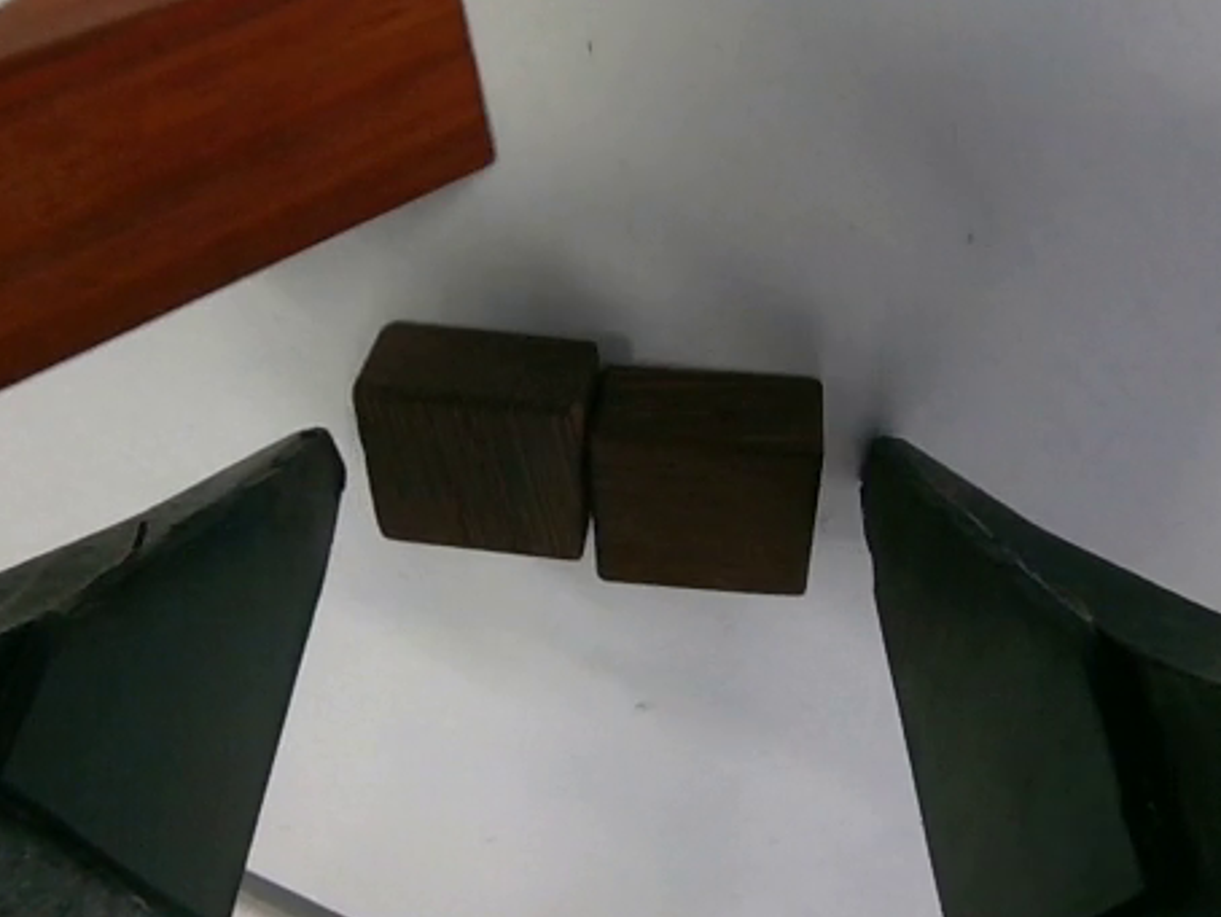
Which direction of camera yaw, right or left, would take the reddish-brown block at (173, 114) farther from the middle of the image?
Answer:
right
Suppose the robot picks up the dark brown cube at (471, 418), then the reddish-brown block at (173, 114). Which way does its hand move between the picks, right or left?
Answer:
left
